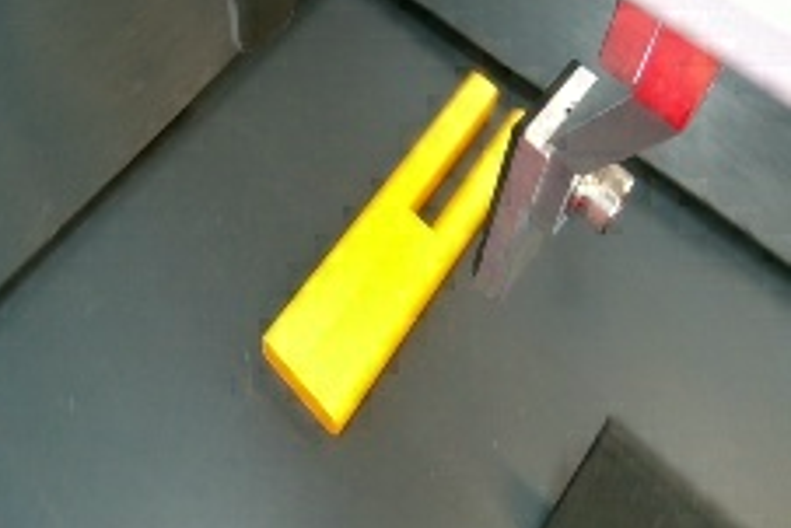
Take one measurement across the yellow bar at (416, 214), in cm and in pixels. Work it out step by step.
True size ≈ 15.0 cm
Opposite edges: (299, 389), (495, 99)
Apparent size = sqrt((495 - 299)^2 + (389 - 99)^2) = 350 px
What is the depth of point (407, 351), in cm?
22.6
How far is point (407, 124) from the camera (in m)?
0.278
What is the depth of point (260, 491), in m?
0.200
